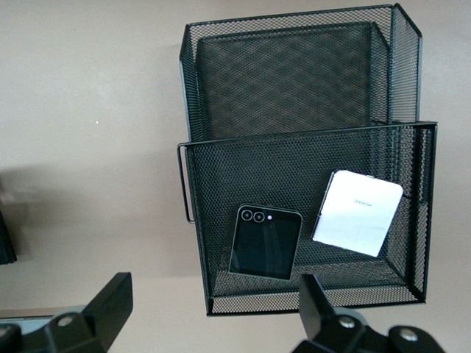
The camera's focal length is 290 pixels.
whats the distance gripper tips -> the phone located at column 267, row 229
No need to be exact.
15 centimeters
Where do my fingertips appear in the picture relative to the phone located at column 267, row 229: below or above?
below
